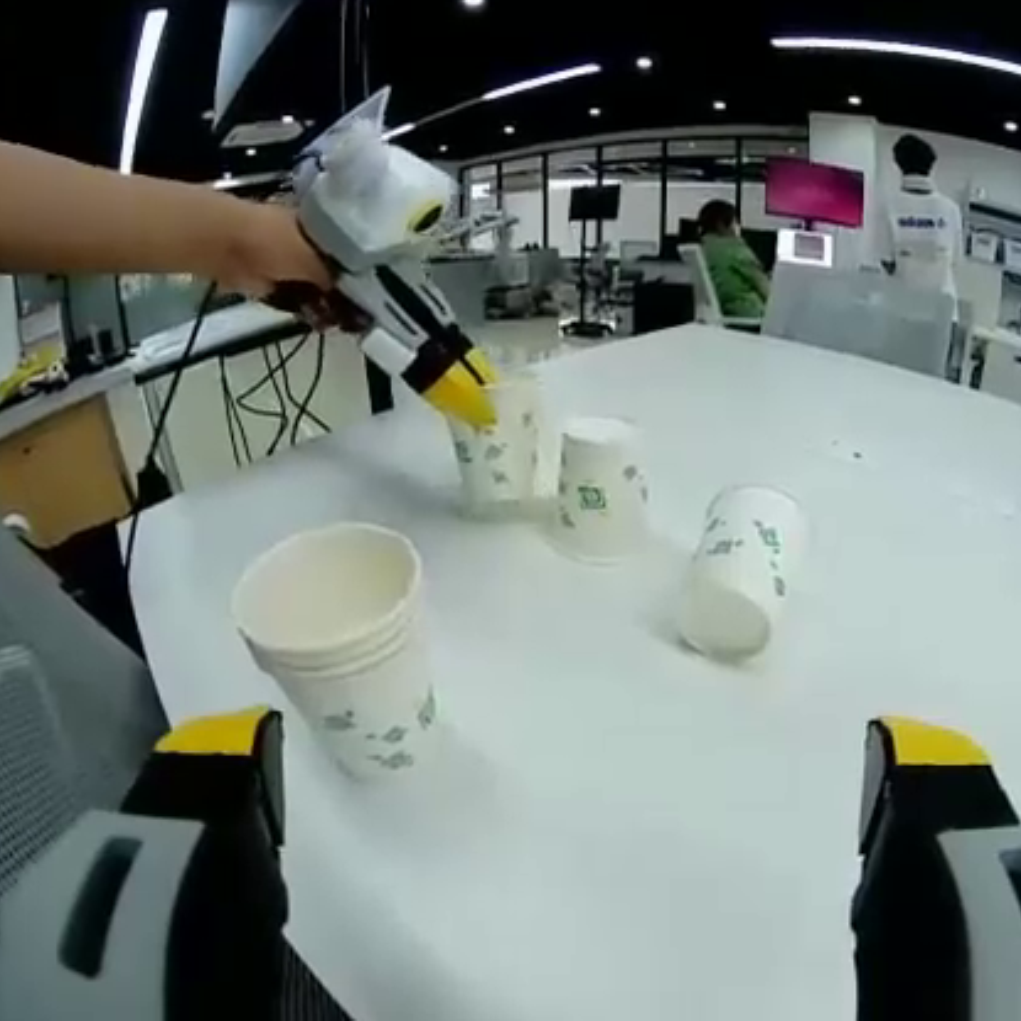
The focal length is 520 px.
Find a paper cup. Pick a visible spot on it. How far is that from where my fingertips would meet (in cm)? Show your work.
Where the fingertips would meet: pixel (612, 683), depth ≈ 12.8 cm
Paper cup: pixel (603, 493), depth ≈ 32.8 cm
Ahead = object depth − fingertip depth = 32.8 − 12.8 = 20.0 cm
Right of the fingertips ≈ 1.0 cm
Down from the fingertips ≈ -4.2 cm
Distance = √(ahead² + right² + down²) = √(20.0² + 1.0² + (-4.2)²) = 20.5 cm
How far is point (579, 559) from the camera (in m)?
0.349
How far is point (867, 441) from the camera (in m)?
0.544
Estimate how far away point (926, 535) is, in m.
0.364
